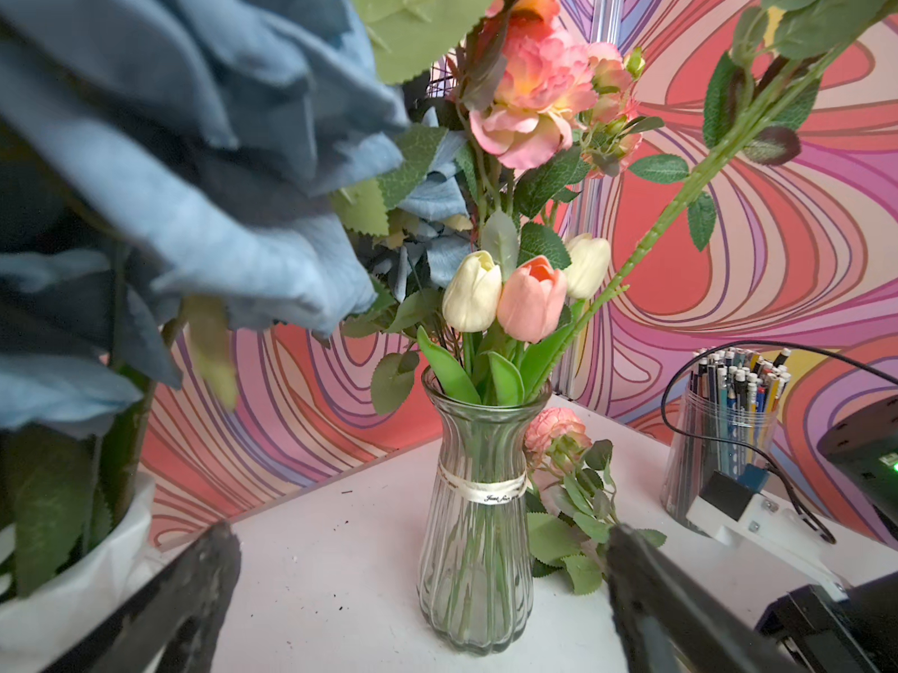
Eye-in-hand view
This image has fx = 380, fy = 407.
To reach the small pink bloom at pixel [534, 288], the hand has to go right.
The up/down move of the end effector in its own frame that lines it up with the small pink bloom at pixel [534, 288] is 2.1 centimeters up.
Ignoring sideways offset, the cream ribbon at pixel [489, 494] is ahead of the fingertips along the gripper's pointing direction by 13.5 centimeters.
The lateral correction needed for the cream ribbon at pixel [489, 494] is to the right.
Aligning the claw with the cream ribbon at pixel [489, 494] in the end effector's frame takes 5.5 centimeters right and 13.8 centimeters down.
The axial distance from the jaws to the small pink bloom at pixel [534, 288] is 11.5 centimeters.
